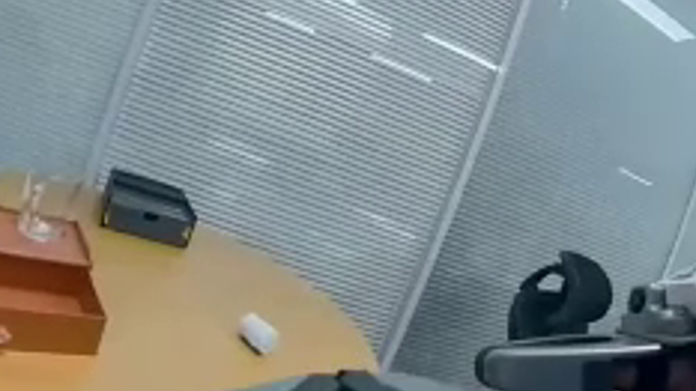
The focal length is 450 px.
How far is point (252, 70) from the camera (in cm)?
132.3
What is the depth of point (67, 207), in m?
0.928
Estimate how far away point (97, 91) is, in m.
1.263
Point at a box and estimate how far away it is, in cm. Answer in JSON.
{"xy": [150, 210], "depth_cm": 96.4}
